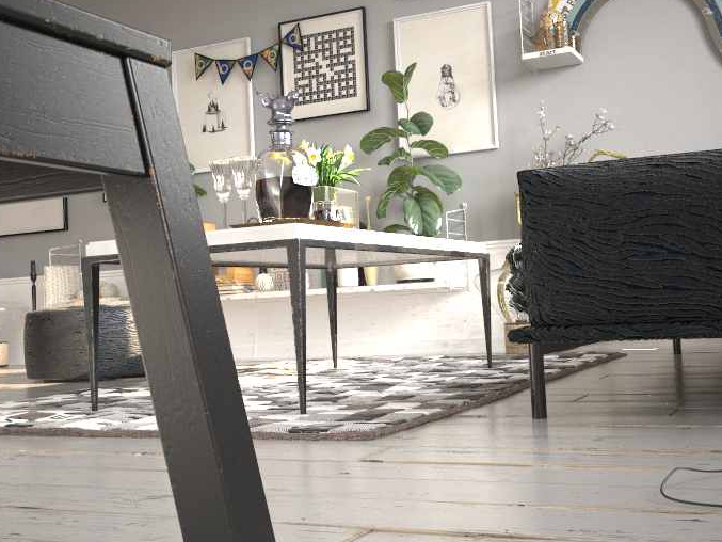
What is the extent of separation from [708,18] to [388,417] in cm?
320

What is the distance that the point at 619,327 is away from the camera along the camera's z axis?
207 cm

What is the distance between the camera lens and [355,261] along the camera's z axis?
12.1 feet

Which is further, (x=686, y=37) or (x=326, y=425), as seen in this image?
(x=686, y=37)

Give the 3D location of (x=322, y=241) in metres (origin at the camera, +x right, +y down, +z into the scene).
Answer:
(-0.10, -0.08, 2.55)

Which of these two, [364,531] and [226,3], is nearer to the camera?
[364,531]

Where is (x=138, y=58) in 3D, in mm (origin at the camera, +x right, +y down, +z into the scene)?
(-133, -127, 568)

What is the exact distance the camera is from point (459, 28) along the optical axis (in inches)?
202

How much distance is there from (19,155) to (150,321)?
0.14m

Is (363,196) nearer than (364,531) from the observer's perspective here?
No

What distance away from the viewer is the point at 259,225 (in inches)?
102

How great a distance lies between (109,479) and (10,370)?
4434 mm

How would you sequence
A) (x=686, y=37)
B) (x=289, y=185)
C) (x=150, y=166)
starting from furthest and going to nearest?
(x=686, y=37) → (x=289, y=185) → (x=150, y=166)

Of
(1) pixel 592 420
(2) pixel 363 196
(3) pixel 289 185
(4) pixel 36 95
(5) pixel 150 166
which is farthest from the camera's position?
(2) pixel 363 196

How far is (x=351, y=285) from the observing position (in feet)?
16.8

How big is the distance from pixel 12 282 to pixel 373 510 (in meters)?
5.85

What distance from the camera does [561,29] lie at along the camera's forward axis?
4718 mm

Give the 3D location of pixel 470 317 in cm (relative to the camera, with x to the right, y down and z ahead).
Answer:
(60, 25, 510)

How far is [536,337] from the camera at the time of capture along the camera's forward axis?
2152 millimetres

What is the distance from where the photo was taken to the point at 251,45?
19.0 feet

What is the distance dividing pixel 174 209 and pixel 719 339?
435 centimetres

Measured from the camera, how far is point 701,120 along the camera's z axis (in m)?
4.55

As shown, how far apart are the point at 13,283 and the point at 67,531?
224 inches
